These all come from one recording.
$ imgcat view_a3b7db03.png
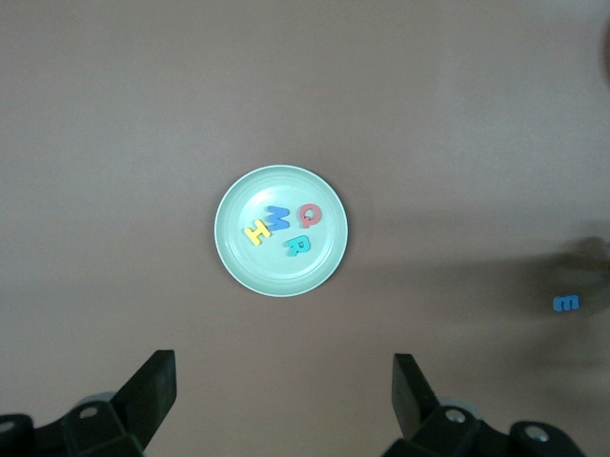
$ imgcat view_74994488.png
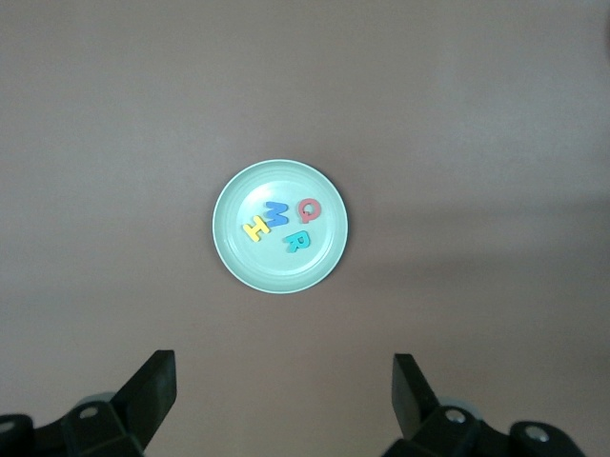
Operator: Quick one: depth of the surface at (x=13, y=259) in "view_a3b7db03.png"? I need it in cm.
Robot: 57.7 centimeters
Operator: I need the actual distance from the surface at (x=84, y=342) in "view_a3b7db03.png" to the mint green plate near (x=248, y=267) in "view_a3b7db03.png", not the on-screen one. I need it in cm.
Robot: 29.9 centimeters
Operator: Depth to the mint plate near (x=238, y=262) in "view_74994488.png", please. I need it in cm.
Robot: 56.5 centimeters
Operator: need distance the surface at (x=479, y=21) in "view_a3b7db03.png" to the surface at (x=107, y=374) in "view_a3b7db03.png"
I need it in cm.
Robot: 80.7 centimeters
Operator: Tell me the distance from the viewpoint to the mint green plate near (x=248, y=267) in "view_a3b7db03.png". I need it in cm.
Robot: 57.6 centimeters
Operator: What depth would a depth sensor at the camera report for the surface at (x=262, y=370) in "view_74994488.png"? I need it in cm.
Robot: 60.1 centimeters
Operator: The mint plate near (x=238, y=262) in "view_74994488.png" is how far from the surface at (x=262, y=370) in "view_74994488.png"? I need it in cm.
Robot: 18.6 centimeters
